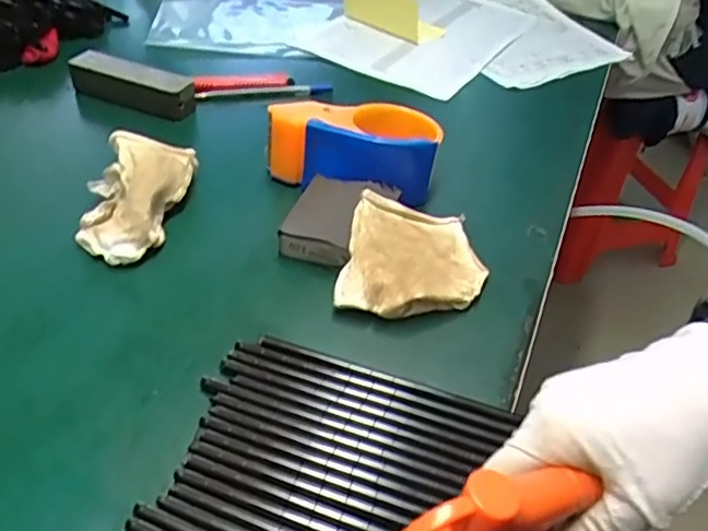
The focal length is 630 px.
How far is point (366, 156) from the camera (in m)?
0.483
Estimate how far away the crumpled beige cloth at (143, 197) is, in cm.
46.2
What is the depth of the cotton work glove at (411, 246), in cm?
43.5
